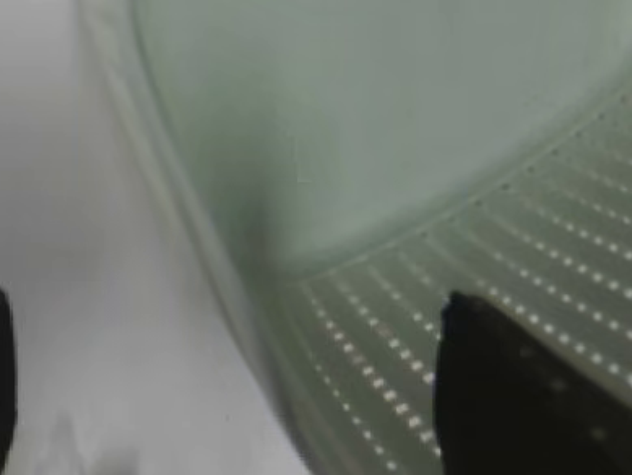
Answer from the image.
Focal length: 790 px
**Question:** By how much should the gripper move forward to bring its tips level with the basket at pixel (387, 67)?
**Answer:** 13.4 centimetres along the approach axis.

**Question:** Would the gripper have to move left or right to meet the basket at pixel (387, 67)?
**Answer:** Should be right.

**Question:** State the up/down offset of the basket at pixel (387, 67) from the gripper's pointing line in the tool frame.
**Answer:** Nudge it 0.9 centimetres up.

